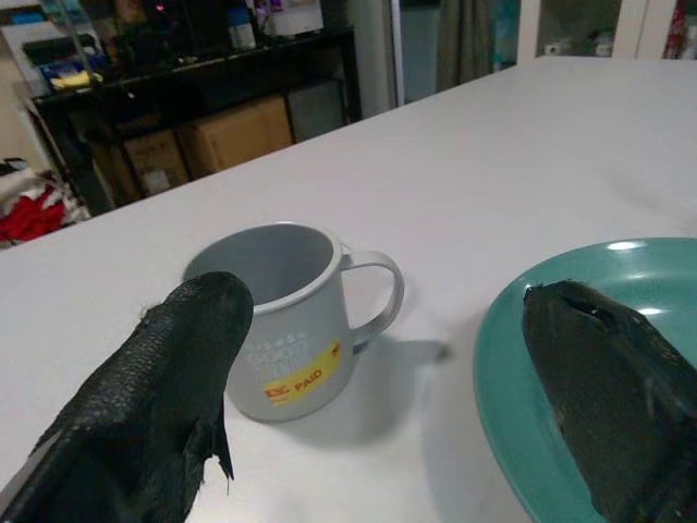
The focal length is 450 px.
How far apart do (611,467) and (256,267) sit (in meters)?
0.207

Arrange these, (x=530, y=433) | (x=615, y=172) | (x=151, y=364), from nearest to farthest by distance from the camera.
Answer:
(x=151, y=364)
(x=530, y=433)
(x=615, y=172)

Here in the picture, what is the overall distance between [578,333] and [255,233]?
19.9cm

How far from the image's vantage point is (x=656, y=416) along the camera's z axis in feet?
0.205

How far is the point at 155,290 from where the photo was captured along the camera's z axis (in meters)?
0.357

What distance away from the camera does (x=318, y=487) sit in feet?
0.672

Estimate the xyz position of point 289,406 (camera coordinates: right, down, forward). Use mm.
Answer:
(-33, 73, 228)

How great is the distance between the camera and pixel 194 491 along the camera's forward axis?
0.074 m

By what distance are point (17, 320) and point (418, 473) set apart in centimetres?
32.4

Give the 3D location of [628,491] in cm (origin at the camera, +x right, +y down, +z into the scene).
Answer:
(4.2, 3.5, 6.8)

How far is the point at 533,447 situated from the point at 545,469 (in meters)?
0.011

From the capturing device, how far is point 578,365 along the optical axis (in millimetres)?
80

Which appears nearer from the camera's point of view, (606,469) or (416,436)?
(606,469)

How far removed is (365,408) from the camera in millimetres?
238

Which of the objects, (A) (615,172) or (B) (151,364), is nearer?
(B) (151,364)

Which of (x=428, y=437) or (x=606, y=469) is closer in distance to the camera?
(x=606, y=469)

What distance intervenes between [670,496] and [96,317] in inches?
14.17

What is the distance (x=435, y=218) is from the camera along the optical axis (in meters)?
0.395

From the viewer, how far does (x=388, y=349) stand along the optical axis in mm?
270

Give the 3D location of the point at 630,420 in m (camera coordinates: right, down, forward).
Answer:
(0.041, 0.023, 0.067)

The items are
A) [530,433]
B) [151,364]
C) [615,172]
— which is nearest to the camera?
[151,364]

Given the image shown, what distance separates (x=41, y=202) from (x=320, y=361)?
1557 millimetres

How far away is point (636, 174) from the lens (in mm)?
420
